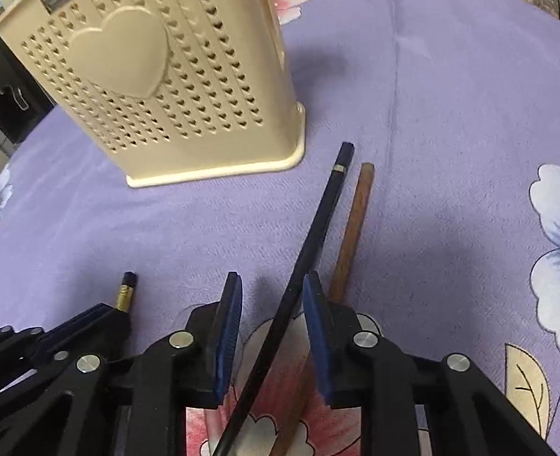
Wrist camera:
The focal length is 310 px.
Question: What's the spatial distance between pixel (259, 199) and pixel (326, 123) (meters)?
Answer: Approx. 0.068 m

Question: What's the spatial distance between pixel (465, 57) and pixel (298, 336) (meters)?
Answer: Approx. 0.244 m

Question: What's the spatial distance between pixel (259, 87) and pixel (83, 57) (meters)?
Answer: Approx. 0.090 m

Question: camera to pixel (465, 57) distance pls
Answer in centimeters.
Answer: Approx. 19.5 cm

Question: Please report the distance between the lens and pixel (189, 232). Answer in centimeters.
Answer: Approx. 17.7 cm

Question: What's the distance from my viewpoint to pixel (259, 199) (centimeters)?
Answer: Approx. 17.6 cm

